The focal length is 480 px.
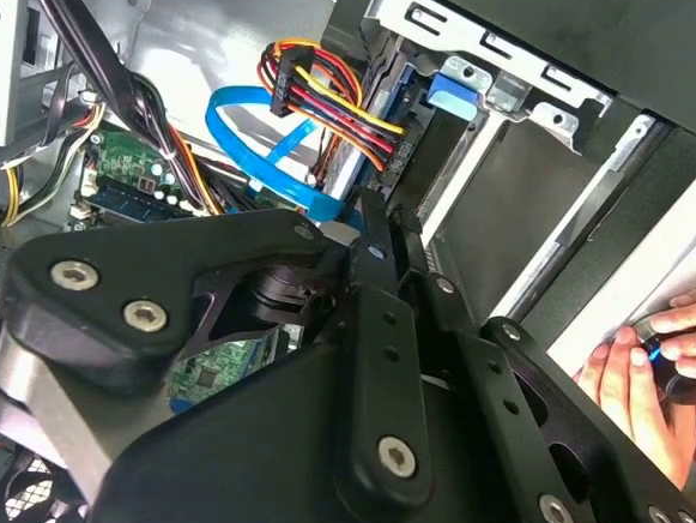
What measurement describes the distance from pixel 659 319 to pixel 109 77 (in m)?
0.424

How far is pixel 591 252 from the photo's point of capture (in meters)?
0.170

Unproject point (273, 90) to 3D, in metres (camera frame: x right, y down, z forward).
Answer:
(-0.027, -0.062, 0.171)

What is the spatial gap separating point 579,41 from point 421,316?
0.093 metres

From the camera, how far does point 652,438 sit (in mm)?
399

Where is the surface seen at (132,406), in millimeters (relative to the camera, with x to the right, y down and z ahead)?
(-30, 20, 67)

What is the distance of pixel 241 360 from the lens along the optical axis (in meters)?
0.412

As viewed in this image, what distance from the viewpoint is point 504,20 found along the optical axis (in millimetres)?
133

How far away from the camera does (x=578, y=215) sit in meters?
0.171

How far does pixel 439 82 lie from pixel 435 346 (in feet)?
0.304

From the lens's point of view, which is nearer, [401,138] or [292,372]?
[292,372]

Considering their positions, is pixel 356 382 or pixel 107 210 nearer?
pixel 356 382

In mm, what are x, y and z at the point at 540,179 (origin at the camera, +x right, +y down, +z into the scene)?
(95, -41, 233)

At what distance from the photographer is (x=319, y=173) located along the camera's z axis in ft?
0.853

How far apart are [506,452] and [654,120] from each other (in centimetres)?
13.3

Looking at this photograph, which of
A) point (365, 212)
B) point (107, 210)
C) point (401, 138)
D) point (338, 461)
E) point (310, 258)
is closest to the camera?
point (338, 461)

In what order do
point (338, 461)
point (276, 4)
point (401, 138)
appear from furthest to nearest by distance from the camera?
1. point (276, 4)
2. point (401, 138)
3. point (338, 461)

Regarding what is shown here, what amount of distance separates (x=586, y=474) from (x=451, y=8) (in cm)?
12.3

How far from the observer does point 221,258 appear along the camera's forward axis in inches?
3.50

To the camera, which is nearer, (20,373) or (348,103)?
(20,373)

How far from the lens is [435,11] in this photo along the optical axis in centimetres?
13.6

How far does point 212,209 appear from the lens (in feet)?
0.923

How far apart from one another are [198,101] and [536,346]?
27.9 cm
